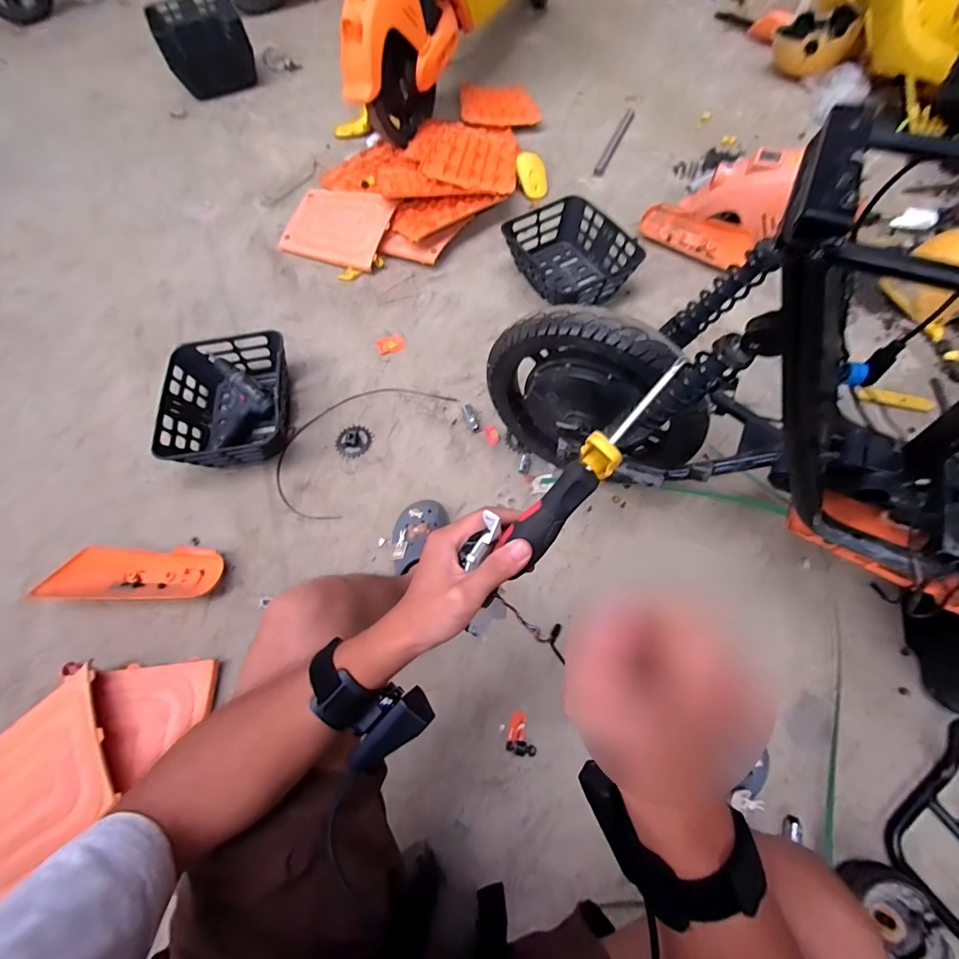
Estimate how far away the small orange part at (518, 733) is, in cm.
71.8
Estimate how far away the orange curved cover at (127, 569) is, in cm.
85.6
